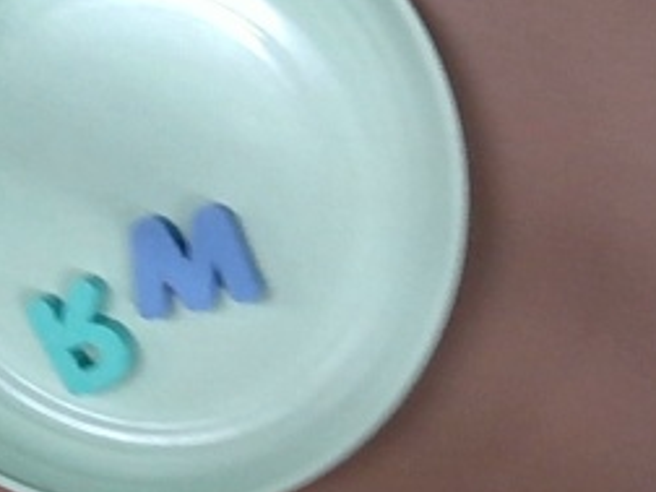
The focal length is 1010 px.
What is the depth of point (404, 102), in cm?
28.6
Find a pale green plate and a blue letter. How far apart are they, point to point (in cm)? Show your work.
Pale green plate: pixel (97, 24), depth ~ 29.6 cm
Blue letter: pixel (206, 264), depth ~ 30.6 cm
Gap in the image plane ~ 7.7 cm
Depth gap = 30.6 - 29.6 = 1.0 cm
Distance = sqrt(gap in the image plane**2 + depth gap**2) = sqrt(7.7**2 + 1.0**2) = 7.8 cm
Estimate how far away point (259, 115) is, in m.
0.300
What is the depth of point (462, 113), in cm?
30.1
